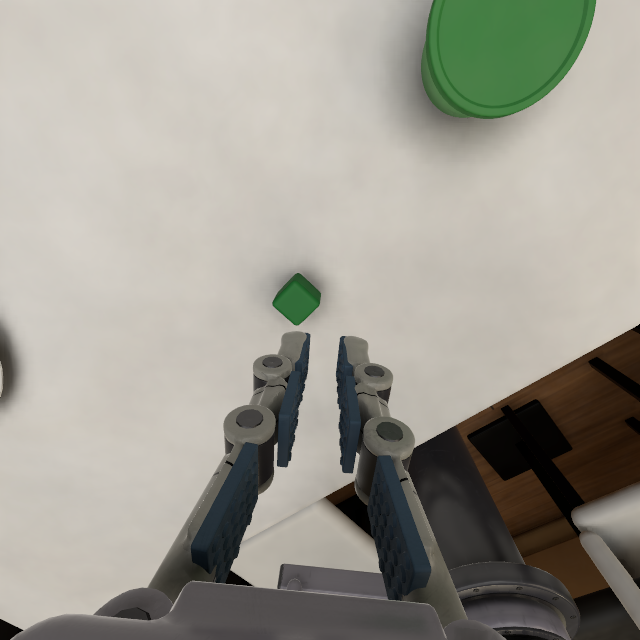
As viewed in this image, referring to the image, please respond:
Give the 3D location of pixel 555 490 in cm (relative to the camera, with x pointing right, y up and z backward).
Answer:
(83.6, -60.5, -111.3)

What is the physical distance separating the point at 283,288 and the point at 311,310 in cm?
3.8

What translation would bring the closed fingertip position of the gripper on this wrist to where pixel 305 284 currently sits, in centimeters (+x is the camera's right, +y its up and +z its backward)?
(-1.6, 6.1, -18.7)

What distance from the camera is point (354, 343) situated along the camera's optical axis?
140mm

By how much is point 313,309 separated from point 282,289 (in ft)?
0.129

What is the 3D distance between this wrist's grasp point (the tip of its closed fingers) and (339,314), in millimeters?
227

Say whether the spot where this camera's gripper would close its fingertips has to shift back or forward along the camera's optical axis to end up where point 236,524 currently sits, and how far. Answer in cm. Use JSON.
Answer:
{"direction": "back", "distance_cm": 6.4}

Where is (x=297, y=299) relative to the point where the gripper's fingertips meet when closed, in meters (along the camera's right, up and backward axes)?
(-0.024, 0.045, -0.178)

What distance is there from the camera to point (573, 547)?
1.383 meters

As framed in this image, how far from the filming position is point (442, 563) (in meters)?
0.066

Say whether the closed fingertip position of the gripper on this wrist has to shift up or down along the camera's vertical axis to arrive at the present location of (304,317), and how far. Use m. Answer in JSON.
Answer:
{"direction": "up", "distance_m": 0.027}

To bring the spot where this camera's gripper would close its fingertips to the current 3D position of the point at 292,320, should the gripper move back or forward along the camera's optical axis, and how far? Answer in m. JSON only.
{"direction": "forward", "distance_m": 0.188}

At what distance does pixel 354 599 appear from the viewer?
0.152 ft

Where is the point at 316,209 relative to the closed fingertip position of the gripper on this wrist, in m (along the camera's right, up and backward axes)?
(-0.005, 0.136, -0.180)

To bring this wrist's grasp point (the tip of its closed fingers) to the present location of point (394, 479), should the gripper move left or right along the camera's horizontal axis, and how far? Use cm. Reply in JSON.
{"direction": "right", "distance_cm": 1.7}

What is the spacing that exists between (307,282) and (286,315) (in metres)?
0.043

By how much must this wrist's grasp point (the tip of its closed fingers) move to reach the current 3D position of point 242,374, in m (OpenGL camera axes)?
(-0.100, -0.046, -0.263)

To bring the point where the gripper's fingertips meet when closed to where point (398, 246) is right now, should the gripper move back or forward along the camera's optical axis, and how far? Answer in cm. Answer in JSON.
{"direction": "forward", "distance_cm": 19.0}

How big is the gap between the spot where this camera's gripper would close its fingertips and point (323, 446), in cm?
34.1

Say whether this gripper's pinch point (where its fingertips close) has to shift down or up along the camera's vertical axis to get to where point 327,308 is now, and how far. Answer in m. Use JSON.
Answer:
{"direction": "up", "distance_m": 0.037}
